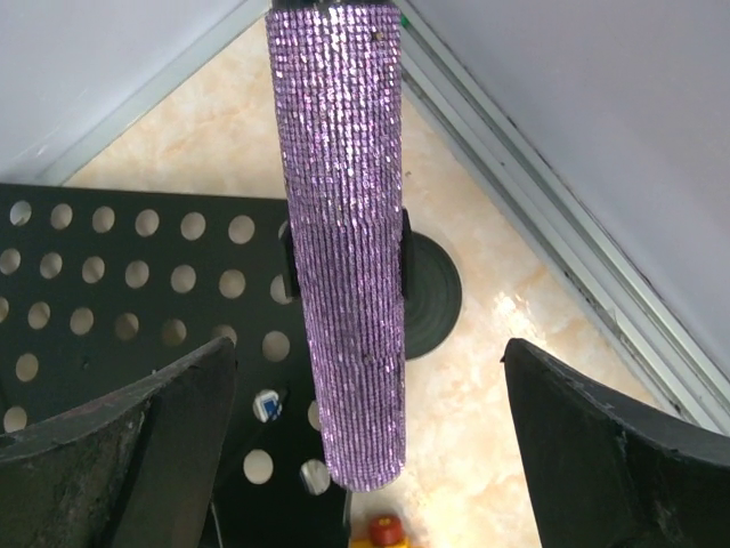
From the camera's viewpoint, does the round-based holder near x=434, y=295 sit closer or farther than the glittery purple microphone near x=341, y=228? Farther
right or left: gripper position relative to the round-based holder near x=434, y=295 in the photo? Left
